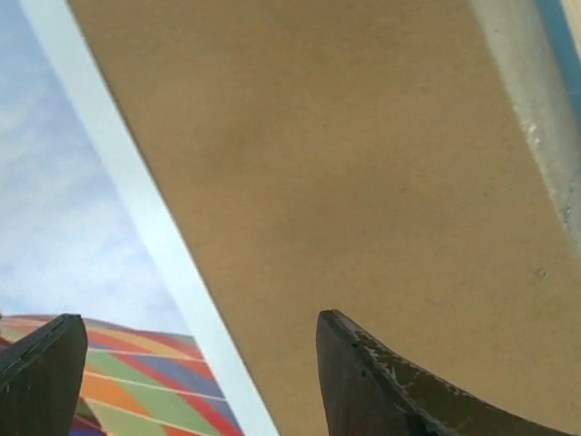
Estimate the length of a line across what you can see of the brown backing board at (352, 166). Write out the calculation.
Actual span ≈ 13.6 cm
Edge pixels: (188, 245), (505, 93)
Apparent span = √((505 - 188)² + (245 - 93)²) = 352 px
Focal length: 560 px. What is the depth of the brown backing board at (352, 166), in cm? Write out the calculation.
Distance from the camera = focal length × actual span / apparent span = 560 × 13.6 / 352 = 21.6 cm
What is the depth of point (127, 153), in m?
0.227
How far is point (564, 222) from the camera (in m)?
0.218
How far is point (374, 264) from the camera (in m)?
0.233
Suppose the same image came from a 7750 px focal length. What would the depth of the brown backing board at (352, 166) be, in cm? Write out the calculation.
Distance from the camera = focal length × actual span / apparent span = 7750 × 13.6 / 352 = 299.4 cm
